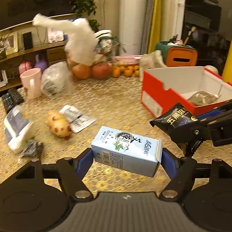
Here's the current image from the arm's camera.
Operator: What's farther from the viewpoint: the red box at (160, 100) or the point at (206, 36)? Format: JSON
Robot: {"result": "point at (206, 36)"}
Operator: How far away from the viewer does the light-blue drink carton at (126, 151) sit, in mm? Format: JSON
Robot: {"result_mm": 131}
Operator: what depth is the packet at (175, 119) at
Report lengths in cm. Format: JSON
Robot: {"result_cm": 16.7}
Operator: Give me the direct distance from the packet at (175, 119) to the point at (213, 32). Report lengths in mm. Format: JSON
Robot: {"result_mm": 3113}
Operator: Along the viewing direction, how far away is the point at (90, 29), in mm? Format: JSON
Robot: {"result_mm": 424}
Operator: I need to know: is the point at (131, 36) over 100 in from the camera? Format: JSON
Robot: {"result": false}
